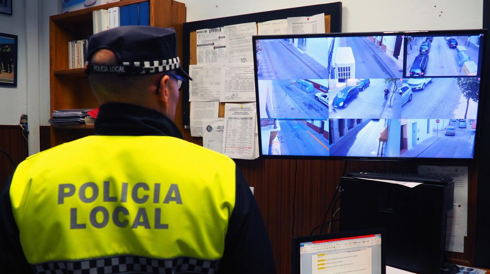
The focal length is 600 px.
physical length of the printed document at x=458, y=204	1.0 feet
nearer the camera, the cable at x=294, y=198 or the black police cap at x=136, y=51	The black police cap
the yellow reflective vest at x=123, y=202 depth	4.8 feet
